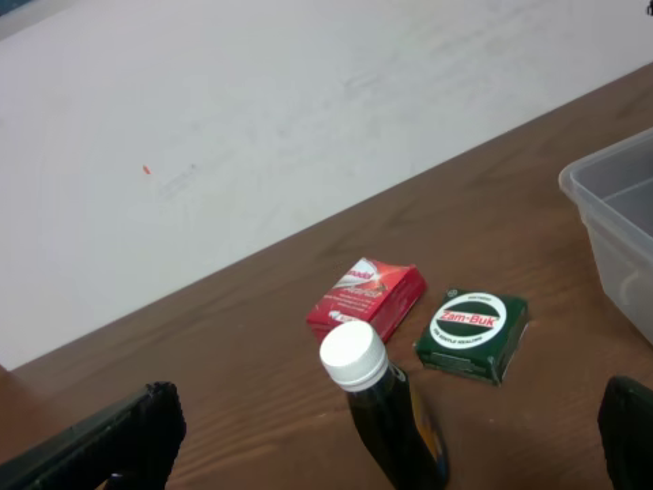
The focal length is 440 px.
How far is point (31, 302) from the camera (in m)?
0.640
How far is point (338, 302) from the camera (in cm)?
38.4
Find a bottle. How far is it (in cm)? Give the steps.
Location: (399, 434)
Endpoints: (357, 427), (415, 392)
Size in pixels = √((415 - 357)² + (427 - 392)²) = 68 px
Actual size ≈ 3.5 cm
Distance from the camera = focal length · actual size / size in pixels = 440 · 3.5 / 68 = 22.6 cm
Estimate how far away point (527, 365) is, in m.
0.303
